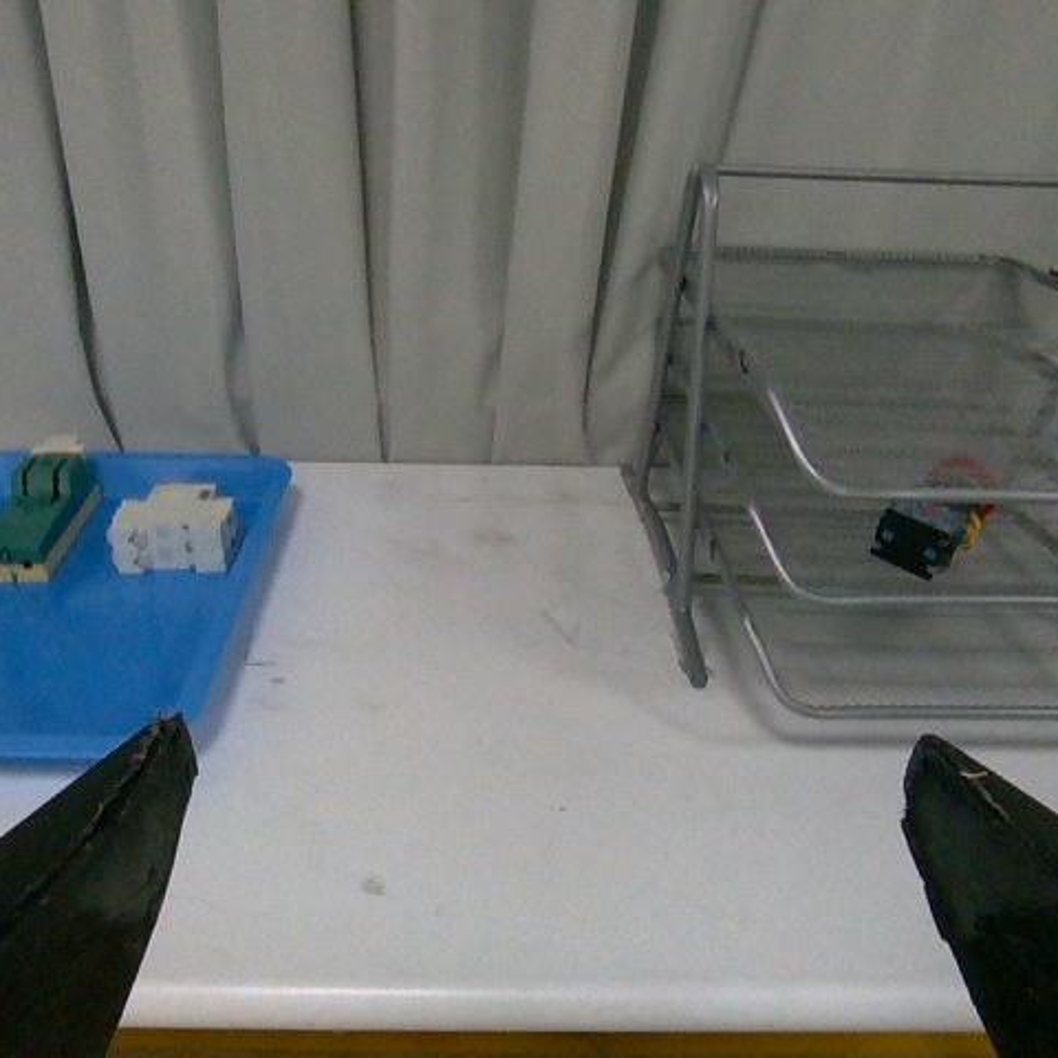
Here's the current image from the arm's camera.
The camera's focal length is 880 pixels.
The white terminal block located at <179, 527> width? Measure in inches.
roughly 3.3 in
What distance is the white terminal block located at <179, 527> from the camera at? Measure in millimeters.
Roughly 591 mm.
